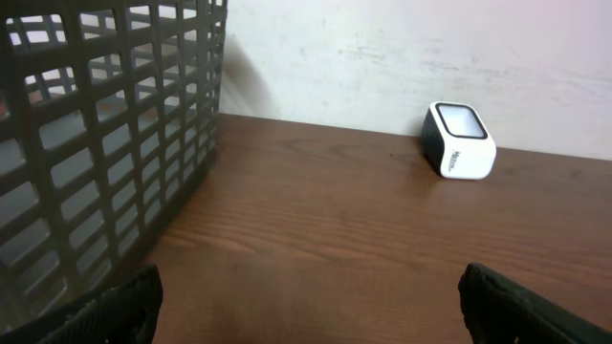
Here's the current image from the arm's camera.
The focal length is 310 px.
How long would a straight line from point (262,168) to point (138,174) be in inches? 8.8 inches
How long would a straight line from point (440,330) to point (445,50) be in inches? 17.4 inches
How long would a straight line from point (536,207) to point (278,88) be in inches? 17.9 inches
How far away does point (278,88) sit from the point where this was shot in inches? 22.0 inches
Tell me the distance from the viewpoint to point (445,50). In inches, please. 20.5 inches
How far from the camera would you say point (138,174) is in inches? 9.2 inches
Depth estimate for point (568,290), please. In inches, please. 13.0 inches
